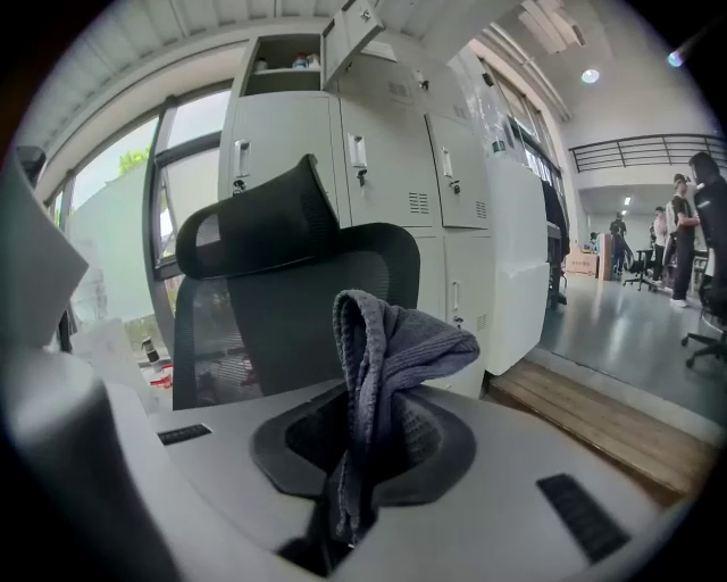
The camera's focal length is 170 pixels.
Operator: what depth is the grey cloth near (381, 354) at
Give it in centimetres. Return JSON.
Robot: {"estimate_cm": 8.5}
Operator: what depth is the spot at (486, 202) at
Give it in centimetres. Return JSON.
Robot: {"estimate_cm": 56.5}
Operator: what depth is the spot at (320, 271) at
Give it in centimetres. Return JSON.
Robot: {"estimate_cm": 23.7}
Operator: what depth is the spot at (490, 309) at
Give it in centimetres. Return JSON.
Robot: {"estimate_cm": 66.0}
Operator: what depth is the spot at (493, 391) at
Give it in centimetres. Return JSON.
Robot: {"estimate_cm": 72.8}
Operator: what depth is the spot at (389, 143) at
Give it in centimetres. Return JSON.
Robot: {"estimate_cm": 41.3}
